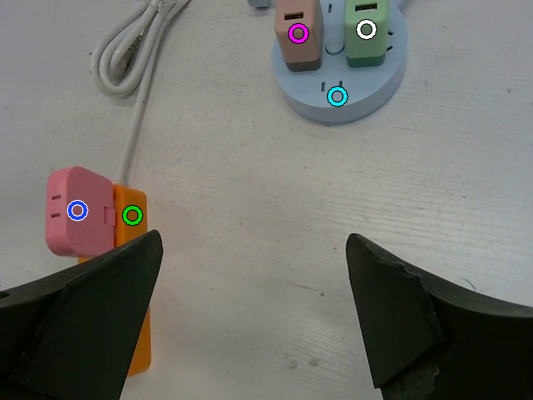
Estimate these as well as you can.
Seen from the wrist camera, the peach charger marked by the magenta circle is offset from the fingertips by twenty-six millimetres to the right.
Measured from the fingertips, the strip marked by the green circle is one hundred seventy-four millimetres away.
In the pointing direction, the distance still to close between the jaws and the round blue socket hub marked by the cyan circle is one hundred twenty-seven millimetres.
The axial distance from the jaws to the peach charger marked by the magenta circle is one hundred thirty-three millimetres.
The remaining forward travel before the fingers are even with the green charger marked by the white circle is one hundred twenty-three millimetres.
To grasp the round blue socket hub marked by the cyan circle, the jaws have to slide right.
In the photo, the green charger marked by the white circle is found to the right of the gripper.
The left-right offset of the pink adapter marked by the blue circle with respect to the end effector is one hundred twenty-eight millimetres to the left.
